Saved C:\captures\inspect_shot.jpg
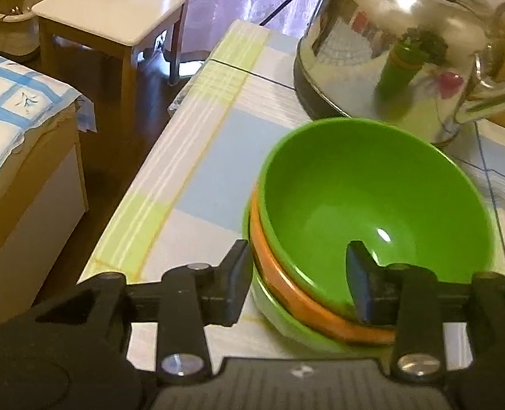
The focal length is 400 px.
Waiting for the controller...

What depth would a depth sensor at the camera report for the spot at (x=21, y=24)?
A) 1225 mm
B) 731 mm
A
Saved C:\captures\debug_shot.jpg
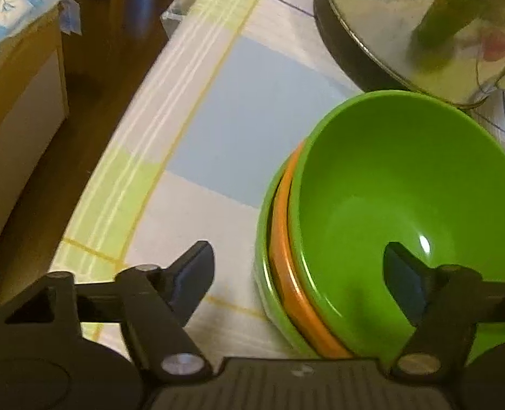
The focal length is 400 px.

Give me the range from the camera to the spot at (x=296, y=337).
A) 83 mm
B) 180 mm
B
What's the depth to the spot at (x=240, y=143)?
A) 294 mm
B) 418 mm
A
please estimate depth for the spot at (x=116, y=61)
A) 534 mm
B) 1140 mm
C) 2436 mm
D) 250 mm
B
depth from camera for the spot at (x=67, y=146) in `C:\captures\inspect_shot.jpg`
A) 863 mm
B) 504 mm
A
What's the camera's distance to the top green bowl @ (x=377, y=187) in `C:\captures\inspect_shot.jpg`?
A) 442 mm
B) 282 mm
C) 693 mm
B
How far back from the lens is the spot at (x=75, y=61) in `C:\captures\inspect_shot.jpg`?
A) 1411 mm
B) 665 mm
A
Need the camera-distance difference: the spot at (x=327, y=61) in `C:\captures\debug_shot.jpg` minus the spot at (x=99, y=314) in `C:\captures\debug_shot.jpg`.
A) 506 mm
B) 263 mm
B
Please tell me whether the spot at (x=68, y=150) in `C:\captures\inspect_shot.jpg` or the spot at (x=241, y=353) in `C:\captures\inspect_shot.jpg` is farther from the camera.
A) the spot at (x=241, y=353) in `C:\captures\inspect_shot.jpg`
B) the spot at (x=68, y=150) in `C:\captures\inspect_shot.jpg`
B
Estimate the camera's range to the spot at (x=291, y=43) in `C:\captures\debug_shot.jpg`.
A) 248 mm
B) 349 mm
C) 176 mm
B
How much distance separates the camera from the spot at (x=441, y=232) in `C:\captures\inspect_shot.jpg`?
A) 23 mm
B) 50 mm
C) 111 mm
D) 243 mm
D
